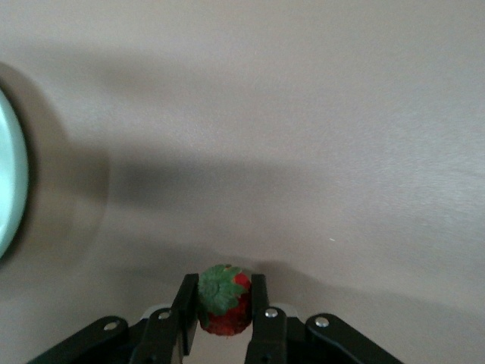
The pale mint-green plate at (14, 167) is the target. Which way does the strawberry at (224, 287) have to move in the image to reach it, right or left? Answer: left
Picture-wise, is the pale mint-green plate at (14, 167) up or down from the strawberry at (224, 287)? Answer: up
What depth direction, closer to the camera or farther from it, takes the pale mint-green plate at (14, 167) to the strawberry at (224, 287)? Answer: closer
